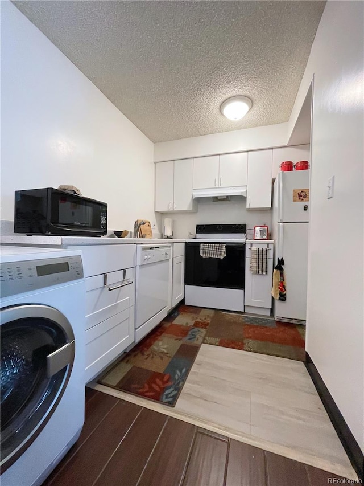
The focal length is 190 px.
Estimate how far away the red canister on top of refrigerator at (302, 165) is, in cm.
214.1
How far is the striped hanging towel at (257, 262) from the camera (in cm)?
225.0
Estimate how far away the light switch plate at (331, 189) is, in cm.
104.1
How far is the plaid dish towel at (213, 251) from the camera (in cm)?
241.2
